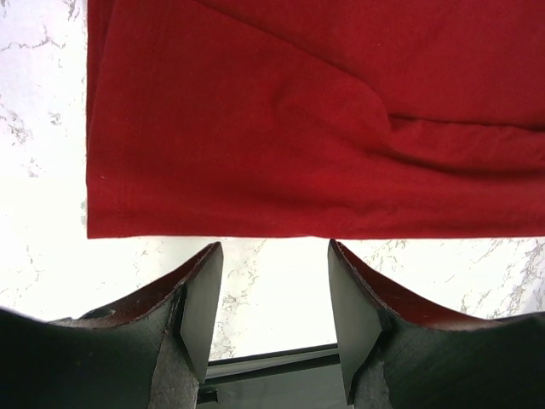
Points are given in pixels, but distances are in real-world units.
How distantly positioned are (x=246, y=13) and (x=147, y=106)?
0.075 m

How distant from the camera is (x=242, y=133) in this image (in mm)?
212

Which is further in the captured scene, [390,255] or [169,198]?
[390,255]

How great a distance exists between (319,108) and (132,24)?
117mm

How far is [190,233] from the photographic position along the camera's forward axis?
0.231m

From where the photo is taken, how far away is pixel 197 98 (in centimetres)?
19.2

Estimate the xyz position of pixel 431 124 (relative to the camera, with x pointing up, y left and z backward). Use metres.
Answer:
(0.063, -0.120, -0.259)

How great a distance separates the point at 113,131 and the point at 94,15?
0.056 metres

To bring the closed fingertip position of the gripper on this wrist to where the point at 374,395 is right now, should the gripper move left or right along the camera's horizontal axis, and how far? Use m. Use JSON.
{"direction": "right", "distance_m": 0.025}

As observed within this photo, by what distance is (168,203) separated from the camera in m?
0.213

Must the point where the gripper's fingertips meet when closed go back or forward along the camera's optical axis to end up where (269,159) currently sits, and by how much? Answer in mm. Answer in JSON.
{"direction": "forward", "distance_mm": 76}

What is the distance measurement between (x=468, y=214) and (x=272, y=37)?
25.7 centimetres

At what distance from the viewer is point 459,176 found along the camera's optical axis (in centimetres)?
29.0

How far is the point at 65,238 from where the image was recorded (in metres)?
0.207

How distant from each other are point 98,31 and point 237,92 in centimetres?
7.6

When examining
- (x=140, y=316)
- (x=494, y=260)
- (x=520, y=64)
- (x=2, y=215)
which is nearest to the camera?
(x=140, y=316)

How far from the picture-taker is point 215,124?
0.203m

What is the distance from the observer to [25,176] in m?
0.184

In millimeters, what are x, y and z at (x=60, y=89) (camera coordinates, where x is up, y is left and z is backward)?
(61, 112, -171)

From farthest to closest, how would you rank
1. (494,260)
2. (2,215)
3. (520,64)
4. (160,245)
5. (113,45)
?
1. (494,260)
2. (520,64)
3. (160,245)
4. (2,215)
5. (113,45)

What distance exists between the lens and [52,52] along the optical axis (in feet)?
0.535

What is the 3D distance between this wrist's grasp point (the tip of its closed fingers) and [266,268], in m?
0.132

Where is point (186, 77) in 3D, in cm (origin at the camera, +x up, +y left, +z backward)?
(7.1, 5.0, -18.5)

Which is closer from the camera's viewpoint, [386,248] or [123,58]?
[123,58]

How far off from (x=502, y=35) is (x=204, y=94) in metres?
0.230

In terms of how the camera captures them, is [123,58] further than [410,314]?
Yes

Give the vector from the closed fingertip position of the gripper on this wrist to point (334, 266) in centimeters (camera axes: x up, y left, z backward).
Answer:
(-0.5, -2.4, 1.7)
